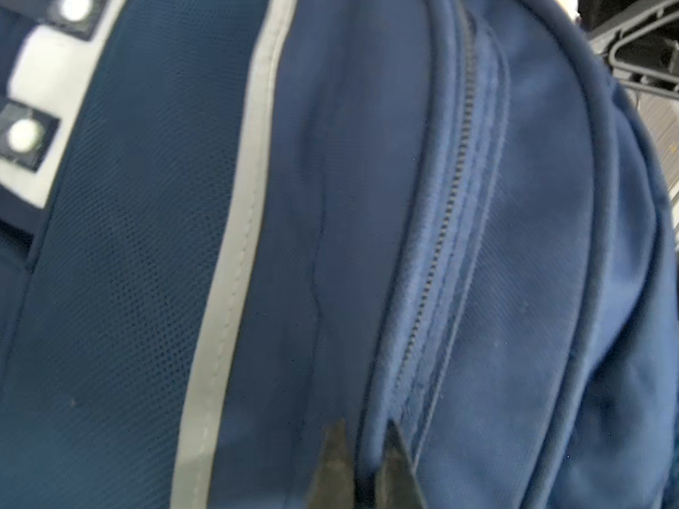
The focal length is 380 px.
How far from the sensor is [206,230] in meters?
0.107

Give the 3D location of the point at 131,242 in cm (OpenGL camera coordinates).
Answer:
(-6.1, 0.4, -11.6)

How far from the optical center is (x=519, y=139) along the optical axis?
0.083 m

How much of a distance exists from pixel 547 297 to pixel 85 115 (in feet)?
0.501

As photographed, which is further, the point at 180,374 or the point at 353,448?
the point at 180,374

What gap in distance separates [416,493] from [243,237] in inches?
2.65

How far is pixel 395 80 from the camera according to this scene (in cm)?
7.6

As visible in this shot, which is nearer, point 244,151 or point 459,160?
point 459,160

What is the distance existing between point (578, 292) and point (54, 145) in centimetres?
18.3

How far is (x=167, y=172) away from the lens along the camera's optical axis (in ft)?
0.371

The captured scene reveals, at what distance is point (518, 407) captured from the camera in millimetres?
87

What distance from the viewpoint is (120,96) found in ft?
0.412

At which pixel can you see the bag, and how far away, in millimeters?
(153, 256), 112 millimeters

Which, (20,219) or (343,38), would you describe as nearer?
(343,38)

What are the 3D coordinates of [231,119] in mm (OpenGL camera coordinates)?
(-30, 35, -106)

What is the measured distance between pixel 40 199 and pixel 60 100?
0.037m

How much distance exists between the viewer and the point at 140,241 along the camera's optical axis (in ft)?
0.375

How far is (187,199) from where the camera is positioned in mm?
109
